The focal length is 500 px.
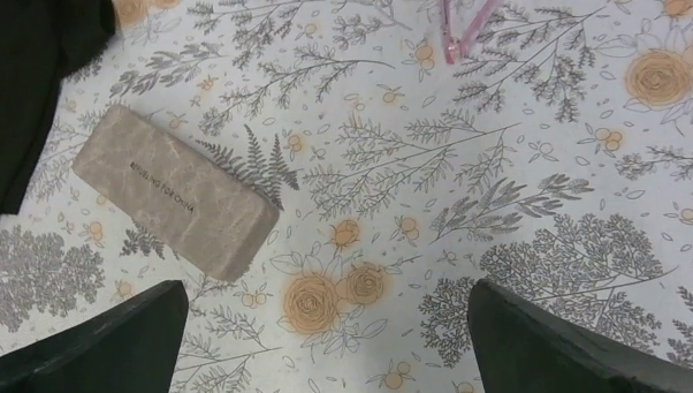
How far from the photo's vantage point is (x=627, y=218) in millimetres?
326

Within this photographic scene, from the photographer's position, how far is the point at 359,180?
0.37m

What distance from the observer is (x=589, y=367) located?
0.08 metres

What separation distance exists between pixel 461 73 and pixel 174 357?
30.2 cm

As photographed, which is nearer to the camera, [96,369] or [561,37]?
[96,369]

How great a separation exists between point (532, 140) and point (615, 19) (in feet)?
0.34

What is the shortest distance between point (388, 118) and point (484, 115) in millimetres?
68

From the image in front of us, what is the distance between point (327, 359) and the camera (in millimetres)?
340

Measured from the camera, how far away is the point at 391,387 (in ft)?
1.07

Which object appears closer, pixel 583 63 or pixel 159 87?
pixel 583 63

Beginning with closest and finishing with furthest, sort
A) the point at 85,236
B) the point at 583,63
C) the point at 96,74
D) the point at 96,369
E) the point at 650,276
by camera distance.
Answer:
the point at 96,369 < the point at 650,276 < the point at 583,63 < the point at 85,236 < the point at 96,74

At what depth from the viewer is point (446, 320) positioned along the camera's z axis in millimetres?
332

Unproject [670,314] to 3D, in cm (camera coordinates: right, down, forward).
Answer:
(19.9, 7.2, 30.7)

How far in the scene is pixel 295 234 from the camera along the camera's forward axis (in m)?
0.37

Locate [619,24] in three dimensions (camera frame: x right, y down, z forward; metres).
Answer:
(0.188, -0.118, 0.357)

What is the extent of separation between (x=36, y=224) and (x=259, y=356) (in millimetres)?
233

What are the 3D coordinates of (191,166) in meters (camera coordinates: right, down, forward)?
(-0.112, -0.021, 0.358)

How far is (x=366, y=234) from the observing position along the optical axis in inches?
14.03

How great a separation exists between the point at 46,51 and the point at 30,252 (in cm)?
17.4

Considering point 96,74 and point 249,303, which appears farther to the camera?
point 96,74

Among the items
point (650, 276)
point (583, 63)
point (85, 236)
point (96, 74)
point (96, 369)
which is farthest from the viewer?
point (96, 74)

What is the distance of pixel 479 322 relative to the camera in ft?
0.46

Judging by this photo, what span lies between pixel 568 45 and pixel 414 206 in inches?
6.13
